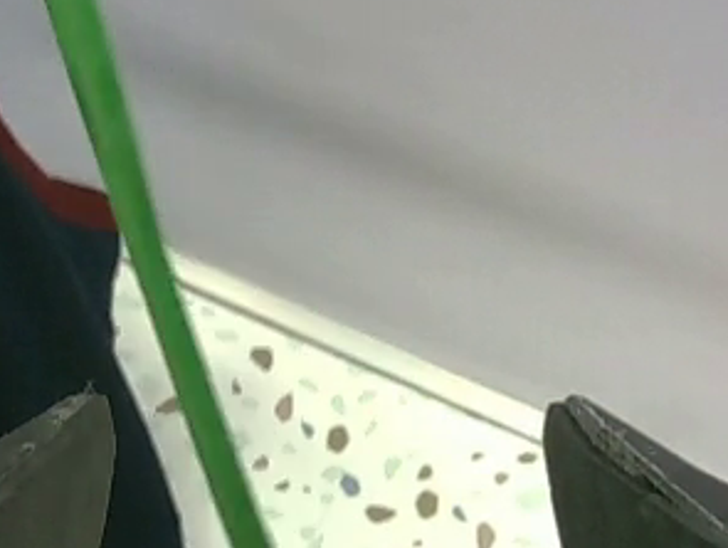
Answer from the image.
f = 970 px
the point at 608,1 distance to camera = 424 millimetres
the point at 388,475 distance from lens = 625 millimetres
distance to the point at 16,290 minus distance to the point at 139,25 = -123 millimetres
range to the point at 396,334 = 691 millimetres
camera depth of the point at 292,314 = 692 millimetres
